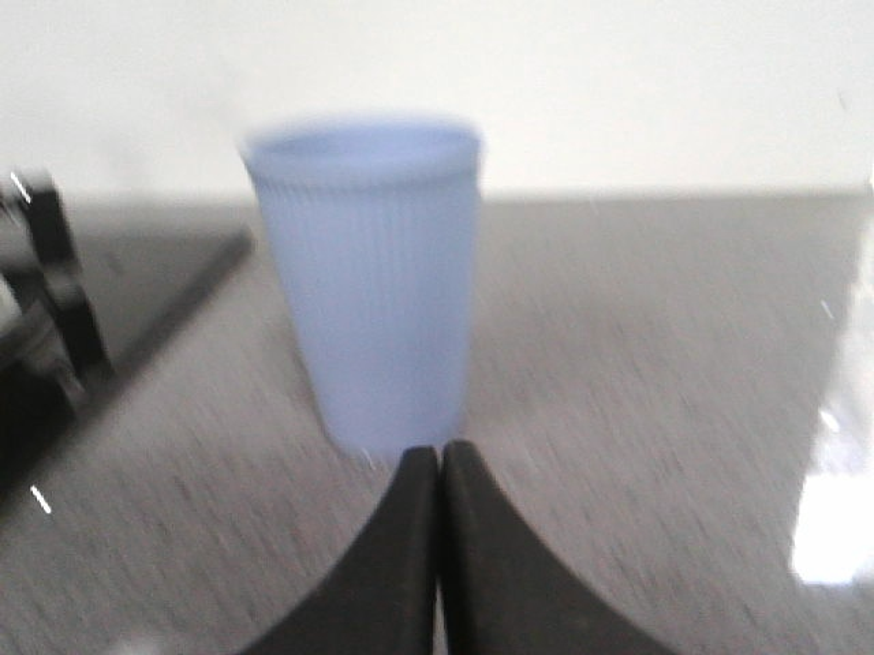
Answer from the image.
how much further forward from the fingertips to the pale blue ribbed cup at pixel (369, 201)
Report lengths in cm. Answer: The pale blue ribbed cup at pixel (369, 201) is 9.9 cm ahead.
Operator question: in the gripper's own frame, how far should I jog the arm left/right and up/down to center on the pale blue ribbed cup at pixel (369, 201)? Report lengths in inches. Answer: In the gripper's frame, pointing the fingers straight at the pale blue ribbed cup at pixel (369, 201) calls for a shift of 0.8 in left and 1.3 in up.
